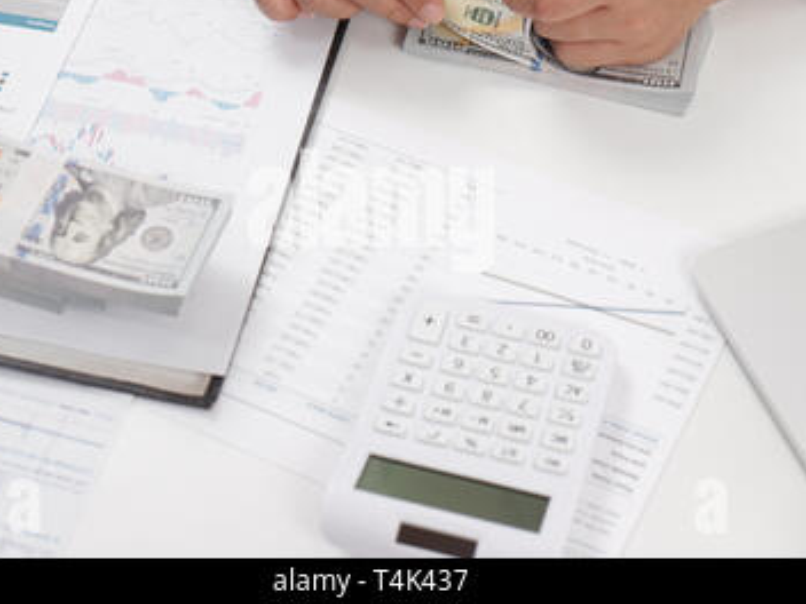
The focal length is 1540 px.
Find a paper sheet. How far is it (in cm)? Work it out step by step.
Position in the image: (520, 264)
Edge pixels: (259, 287), (717, 337)
Span in pixels = √((717 - 259)² + (337 - 287)²) = 461 px
Actual span ≈ 21.9 cm
Distance from the camera = focal length × actual span / span in pixels = 1540 × 21.9 / 461 = 73.2 cm
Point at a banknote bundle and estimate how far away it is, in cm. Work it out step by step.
Position in the image: (530, 51)
Edge pixels: (445, 1), (694, 81)
Span in pixels = √((694 - 445)² + (81 - 1)²) = 262 px
Actual span ≈ 13.5 cm
Distance from the camera = focal length × actual span / span in pixels = 1540 × 13.5 / 262 = 79.4 cm
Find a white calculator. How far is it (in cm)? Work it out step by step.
Position in the image: (472, 435)
Edge pixels: (351, 552), (585, 326)
Span in pixels = √((585 - 351)² + (552 - 326)²) = 325 px
Actual span ≈ 14.4 cm
Distance from the camera = focal length × actual span / span in pixels = 1540 × 14.4 / 325 = 68.2 cm
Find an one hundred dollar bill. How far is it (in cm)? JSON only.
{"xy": [53, 223], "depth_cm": 69.8}
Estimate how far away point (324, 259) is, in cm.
74.2
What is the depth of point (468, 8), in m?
0.793
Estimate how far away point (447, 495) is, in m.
0.669
